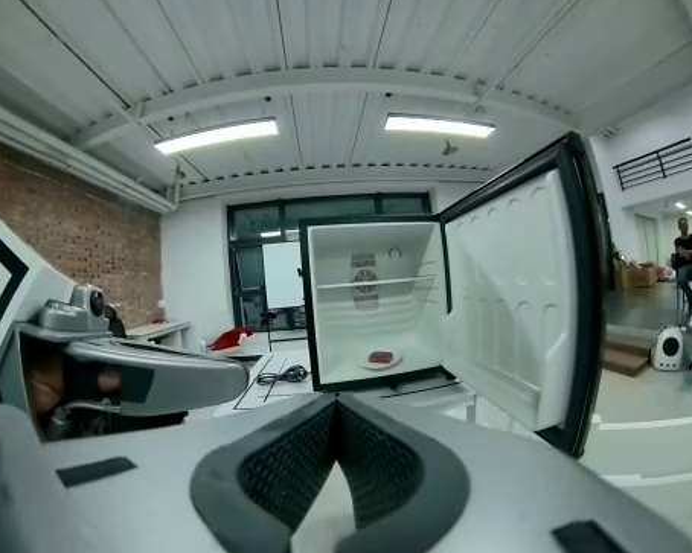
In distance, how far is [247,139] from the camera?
242.6 cm

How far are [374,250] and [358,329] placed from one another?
0.29 metres

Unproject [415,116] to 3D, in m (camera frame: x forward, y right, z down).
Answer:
(1.868, 0.648, -1.490)

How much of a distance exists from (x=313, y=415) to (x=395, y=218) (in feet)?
1.97

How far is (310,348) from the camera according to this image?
577 mm

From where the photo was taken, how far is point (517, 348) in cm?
35.8

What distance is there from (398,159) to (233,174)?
2.56m

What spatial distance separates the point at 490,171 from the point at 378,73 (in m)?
3.28

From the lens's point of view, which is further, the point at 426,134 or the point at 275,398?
the point at 426,134

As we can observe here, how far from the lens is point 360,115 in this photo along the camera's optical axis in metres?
2.24

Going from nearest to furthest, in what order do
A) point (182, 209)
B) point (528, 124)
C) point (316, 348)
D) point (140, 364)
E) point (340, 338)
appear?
point (140, 364), point (316, 348), point (340, 338), point (528, 124), point (182, 209)

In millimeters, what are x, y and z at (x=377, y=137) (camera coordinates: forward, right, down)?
(2717, 407, -1787)

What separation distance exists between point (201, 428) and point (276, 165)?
3685 mm

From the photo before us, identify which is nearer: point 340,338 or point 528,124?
point 340,338

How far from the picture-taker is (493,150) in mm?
2985

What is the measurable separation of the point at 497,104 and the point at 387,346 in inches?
102.43

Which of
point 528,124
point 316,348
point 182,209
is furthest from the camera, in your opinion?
point 182,209

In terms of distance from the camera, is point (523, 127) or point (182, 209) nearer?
point (523, 127)

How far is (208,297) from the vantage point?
3285 mm

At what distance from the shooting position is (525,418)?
285 millimetres

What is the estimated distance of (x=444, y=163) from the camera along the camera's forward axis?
3.52 m

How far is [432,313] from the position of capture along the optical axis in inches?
27.60

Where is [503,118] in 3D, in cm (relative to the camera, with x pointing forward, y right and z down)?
(217.9, 191.1, -192.6)
